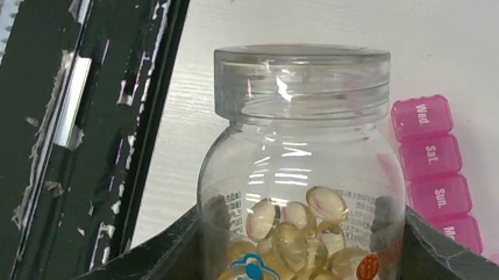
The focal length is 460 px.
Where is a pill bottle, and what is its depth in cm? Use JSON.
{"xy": [301, 186], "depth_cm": 9.0}
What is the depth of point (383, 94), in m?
0.10
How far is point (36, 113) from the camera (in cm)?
33.1
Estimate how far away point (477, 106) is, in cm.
34.0
